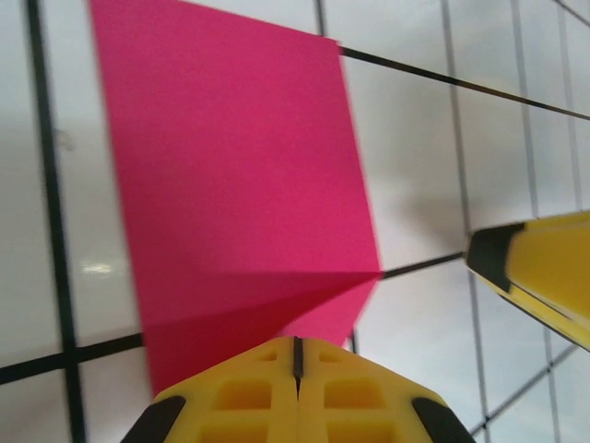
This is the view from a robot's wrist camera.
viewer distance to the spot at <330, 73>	15.2 cm.
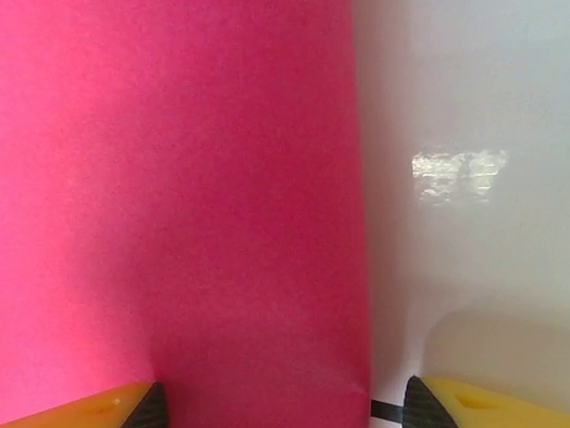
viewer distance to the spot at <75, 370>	10.9 cm.
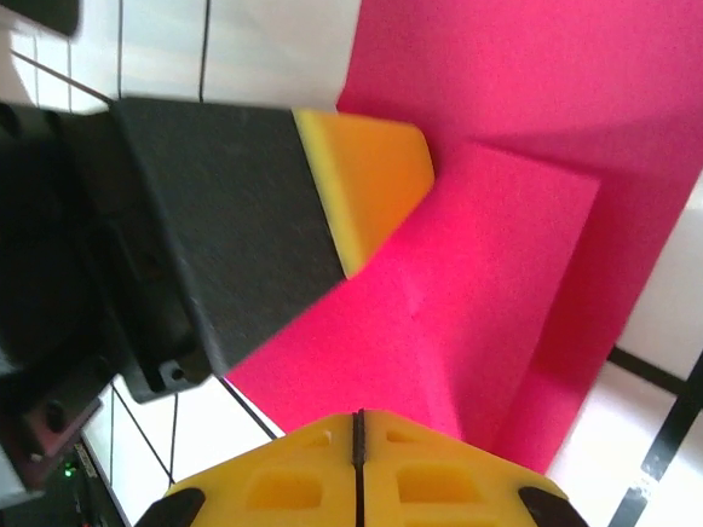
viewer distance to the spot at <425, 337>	13.2 cm.
